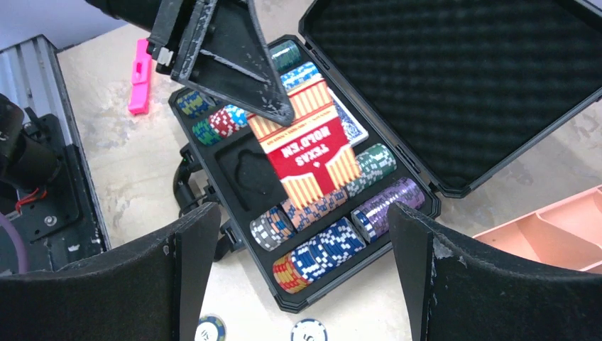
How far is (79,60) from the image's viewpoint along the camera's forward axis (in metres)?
0.540

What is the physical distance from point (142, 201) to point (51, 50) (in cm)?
39.3

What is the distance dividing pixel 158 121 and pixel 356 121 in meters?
0.304

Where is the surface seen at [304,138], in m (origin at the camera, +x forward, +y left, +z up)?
(0.238, 0.001, 0.028)

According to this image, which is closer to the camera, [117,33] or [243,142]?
[243,142]

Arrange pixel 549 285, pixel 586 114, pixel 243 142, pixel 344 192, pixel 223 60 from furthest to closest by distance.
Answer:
1. pixel 586 114
2. pixel 243 142
3. pixel 344 192
4. pixel 223 60
5. pixel 549 285

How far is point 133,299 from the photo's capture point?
75mm

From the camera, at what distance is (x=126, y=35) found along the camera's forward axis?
555 mm

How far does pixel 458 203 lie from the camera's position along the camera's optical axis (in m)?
0.392

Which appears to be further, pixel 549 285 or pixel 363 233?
pixel 363 233

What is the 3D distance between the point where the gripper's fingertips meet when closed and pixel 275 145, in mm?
94

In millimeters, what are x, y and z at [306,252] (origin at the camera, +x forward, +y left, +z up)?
(319, 1, -79)

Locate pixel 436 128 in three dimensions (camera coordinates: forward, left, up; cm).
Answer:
(36.4, -15.3, 5.6)

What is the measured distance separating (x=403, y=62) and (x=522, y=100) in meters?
0.139

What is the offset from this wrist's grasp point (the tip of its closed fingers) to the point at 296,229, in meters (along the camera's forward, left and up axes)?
(0.187, 0.010, -0.044)

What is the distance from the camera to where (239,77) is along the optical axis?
210 mm

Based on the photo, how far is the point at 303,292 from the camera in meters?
0.316

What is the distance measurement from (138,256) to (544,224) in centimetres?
39.4

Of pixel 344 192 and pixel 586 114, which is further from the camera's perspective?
pixel 586 114

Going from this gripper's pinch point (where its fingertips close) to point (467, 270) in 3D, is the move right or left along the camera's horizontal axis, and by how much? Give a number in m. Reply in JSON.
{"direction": "right", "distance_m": 0.042}

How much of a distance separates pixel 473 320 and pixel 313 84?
0.637 feet

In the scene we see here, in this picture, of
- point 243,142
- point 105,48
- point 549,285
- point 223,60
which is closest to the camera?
point 549,285

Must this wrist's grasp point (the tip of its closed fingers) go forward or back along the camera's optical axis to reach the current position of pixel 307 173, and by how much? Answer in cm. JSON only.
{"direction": "forward", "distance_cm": 9.4}

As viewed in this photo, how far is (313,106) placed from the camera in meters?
0.236

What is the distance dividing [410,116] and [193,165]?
0.276 m

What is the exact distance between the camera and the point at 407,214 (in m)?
0.122

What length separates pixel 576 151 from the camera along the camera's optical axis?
40.9 cm
